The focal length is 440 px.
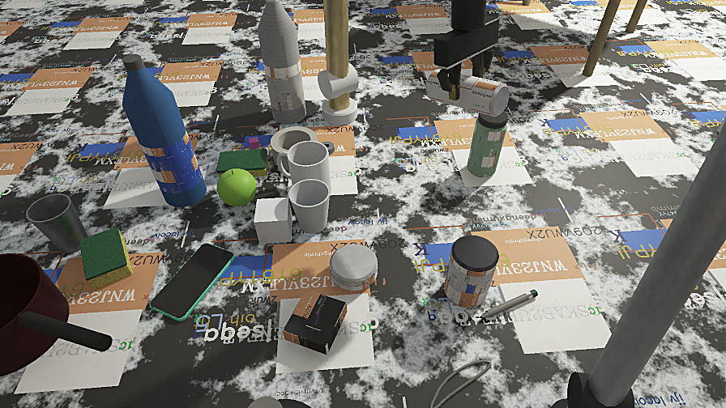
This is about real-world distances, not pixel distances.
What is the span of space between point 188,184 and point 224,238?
14.1 cm

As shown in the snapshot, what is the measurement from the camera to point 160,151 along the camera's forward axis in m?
0.827

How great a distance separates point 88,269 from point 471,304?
2.188 feet

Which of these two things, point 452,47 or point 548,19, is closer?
point 452,47

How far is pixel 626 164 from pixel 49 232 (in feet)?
3.922

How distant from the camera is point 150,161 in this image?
85.1 cm

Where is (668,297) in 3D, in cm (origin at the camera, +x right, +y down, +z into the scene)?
(27.8, 8.5, 40.2)

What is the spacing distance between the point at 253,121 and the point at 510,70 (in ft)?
2.544

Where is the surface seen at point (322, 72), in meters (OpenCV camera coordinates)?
(-0.098, -0.316, 1.061)

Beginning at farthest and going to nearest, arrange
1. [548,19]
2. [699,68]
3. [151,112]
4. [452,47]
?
1. [548,19]
2. [699,68]
3. [151,112]
4. [452,47]

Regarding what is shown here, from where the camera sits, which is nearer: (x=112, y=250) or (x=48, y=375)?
(x=48, y=375)

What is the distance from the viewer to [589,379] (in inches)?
20.29

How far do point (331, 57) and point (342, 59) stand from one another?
0.025 m

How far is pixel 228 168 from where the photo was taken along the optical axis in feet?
3.201

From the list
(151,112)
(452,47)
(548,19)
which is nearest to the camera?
(452,47)

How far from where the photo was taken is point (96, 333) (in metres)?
0.592

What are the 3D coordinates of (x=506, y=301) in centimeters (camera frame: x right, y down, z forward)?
(24.3, 16.5, 74.7)

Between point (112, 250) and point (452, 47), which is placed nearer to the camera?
point (452, 47)

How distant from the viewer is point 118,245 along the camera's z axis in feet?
2.668

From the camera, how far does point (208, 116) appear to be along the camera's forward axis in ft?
3.843

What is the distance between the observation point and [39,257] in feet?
2.753

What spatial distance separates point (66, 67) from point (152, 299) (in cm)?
101.7

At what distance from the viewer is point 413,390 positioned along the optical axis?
0.653 m
